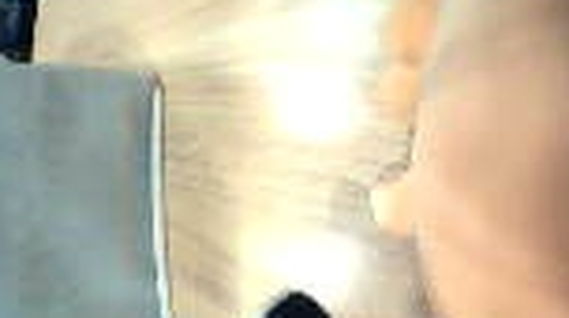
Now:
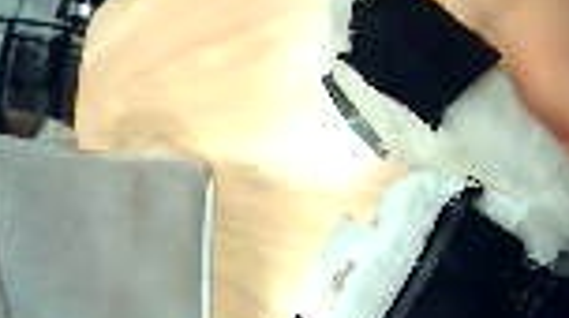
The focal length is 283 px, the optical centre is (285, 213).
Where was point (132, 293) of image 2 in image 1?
[53, 244]
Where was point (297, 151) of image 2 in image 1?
[268, 31]
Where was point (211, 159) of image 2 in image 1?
[159, 66]
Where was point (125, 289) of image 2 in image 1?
[42, 239]
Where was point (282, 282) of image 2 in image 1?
[249, 223]
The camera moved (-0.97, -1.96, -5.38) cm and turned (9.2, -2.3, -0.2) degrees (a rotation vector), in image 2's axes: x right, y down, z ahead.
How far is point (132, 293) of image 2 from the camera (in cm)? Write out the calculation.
Match in image 1: (53, 244)
Lens distortion: too large to triangulate
Estimated depth ≈ 16.9 cm
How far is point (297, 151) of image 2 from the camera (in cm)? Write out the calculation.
Match in image 1: (268, 31)
Lens distortion: too large to triangulate
Estimated depth ≈ 16.8 cm
